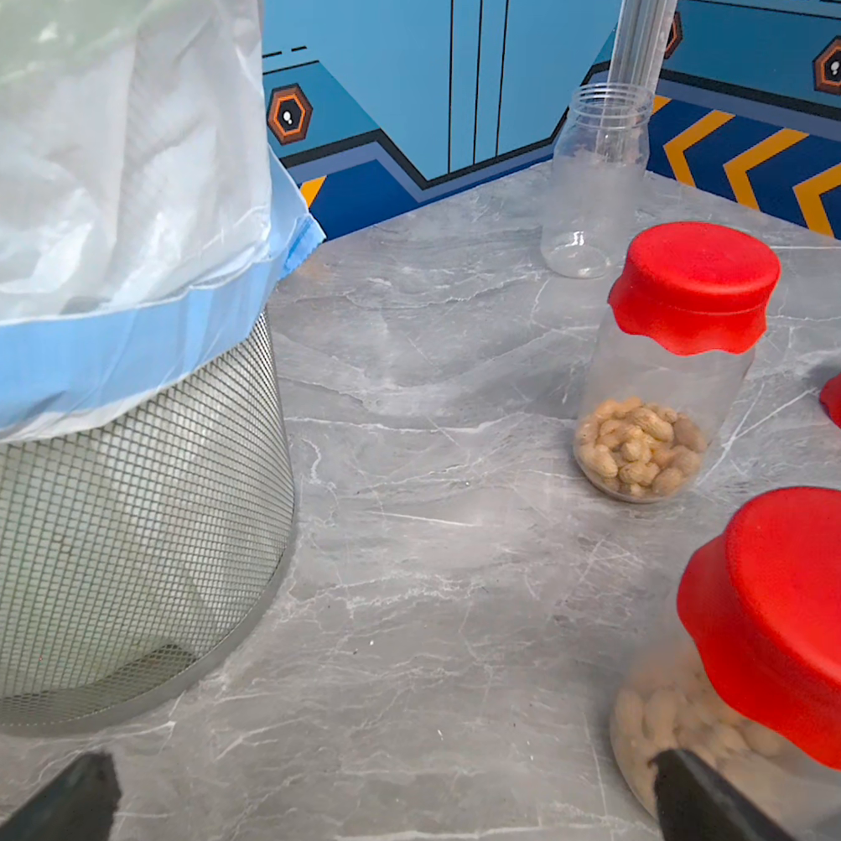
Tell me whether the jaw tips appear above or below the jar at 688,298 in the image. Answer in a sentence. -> The jaw tips appear below the jar at 688,298 in the image.
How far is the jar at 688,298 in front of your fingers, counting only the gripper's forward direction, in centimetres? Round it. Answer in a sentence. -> In the pointing direction, the distance still to close between the jaws and the jar at 688,298 is 19 centimetres.
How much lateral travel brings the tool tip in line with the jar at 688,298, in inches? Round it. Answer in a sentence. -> The sideways correction needed to align the end effector with the jar at 688,298 is 5 inches right.
